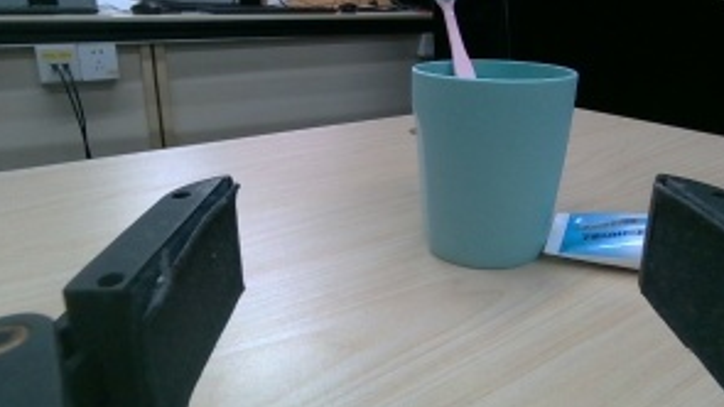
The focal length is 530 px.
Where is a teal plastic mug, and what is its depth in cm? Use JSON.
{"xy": [494, 118], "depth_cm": 24.8}
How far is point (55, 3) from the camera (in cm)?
154.9
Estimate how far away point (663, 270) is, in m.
0.09
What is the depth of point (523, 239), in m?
0.28
